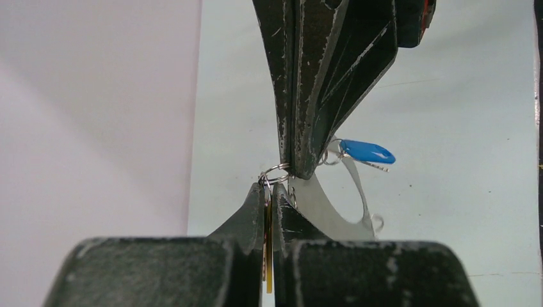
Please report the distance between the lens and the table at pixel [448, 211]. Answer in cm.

approx. 35.4 centimetres

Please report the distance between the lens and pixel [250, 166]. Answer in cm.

approx. 60.9 centimetres

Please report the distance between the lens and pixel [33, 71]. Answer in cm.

approx. 52.8 centimetres

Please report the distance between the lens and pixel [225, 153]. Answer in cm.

approx. 67.1 centimetres

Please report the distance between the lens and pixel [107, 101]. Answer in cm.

approx. 62.2 centimetres

